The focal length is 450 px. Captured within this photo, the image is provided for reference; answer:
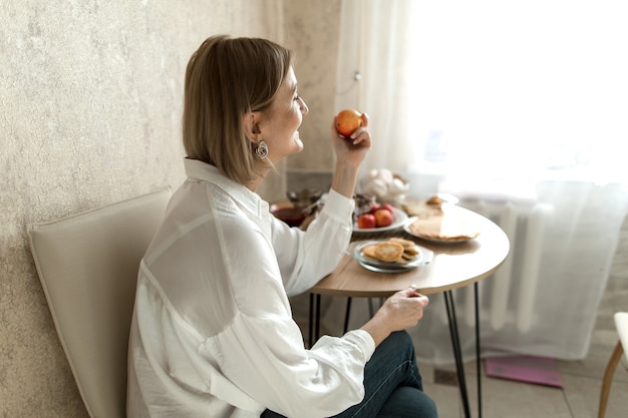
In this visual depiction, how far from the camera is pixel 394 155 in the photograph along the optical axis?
196 centimetres

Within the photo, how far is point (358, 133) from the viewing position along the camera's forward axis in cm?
130

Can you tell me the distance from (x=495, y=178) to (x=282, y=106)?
1235mm

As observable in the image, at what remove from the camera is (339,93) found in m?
1.96

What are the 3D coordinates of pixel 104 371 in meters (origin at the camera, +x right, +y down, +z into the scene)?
(-0.40, 0.31, 0.87)

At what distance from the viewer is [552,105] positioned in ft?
5.72

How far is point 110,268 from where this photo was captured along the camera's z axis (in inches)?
35.0

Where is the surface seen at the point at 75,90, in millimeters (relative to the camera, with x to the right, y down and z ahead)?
(-482, -239, 916)

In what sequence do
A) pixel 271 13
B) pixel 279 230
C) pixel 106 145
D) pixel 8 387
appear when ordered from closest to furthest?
pixel 8 387, pixel 106 145, pixel 279 230, pixel 271 13

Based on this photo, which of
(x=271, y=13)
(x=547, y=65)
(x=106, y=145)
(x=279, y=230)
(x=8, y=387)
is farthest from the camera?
(x=271, y=13)

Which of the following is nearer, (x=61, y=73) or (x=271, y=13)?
(x=61, y=73)

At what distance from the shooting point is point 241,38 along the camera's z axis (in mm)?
895

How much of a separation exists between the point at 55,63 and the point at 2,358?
54 centimetres

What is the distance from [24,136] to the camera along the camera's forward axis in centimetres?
79

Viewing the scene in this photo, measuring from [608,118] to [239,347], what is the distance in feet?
5.41

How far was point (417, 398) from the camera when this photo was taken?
3.58 feet

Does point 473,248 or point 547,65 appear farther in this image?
point 547,65

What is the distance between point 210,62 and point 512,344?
181cm

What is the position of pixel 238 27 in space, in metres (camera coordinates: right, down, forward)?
(-0.29, -0.71, 1.76)

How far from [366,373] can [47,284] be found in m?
0.69

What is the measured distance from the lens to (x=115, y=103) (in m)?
1.05

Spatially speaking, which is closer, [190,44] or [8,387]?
[8,387]

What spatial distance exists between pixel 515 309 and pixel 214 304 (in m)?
1.61
